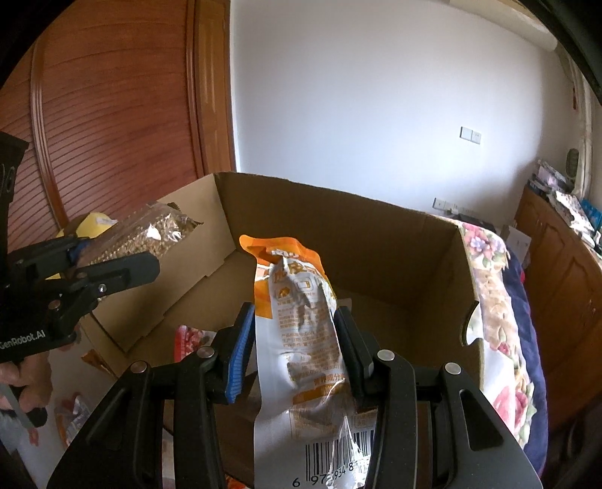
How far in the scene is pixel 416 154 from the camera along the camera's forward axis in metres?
1.396

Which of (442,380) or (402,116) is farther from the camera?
(402,116)

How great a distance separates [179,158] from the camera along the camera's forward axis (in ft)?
2.847

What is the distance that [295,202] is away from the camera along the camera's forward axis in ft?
0.839

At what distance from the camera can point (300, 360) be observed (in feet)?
0.286

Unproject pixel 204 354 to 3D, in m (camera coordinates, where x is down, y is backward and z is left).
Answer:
(0.038, -0.074, 0.033)

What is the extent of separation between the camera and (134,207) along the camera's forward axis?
72.4 cm

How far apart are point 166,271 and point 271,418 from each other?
0.226 metres

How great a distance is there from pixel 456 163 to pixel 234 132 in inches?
72.26

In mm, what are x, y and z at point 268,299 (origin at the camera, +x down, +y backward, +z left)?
(24, -110, 13)

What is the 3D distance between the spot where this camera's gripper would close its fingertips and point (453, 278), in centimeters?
12.8

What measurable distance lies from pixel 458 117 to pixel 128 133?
183.9 centimetres

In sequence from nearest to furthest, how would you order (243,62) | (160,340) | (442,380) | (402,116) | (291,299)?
(442,380) → (291,299) → (160,340) → (402,116) → (243,62)

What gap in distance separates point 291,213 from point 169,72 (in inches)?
35.88

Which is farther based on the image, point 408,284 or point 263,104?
point 263,104

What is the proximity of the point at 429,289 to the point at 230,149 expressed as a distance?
2027 millimetres

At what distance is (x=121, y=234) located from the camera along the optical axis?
0.373 feet

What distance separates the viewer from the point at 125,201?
0.677 m

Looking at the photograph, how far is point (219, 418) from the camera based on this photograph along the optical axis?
0.496 ft

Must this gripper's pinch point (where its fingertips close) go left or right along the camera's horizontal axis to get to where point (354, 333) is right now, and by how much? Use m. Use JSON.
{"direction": "right", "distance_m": 0.023}

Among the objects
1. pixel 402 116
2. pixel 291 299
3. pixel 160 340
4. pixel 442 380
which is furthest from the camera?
pixel 402 116

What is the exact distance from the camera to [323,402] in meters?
0.072

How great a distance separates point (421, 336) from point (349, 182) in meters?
1.714

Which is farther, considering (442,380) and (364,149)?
(364,149)

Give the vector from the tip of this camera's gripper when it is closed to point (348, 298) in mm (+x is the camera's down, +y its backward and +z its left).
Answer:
(22, -138, -63)

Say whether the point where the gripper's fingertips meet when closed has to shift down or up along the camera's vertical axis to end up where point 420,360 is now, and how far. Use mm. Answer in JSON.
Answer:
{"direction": "down", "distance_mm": 55}

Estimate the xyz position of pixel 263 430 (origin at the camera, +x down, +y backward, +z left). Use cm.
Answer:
(7.1, -7.0, 1.3)
